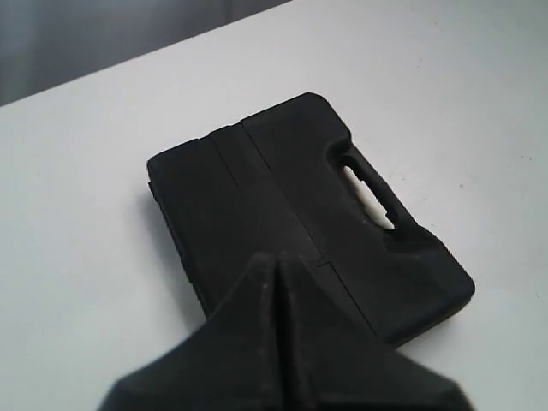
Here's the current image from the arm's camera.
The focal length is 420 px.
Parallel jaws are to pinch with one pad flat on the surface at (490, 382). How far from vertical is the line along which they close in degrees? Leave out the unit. 0
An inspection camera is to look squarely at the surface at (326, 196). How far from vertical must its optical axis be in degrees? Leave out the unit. 1
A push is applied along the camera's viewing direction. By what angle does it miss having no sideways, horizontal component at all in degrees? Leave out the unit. 29
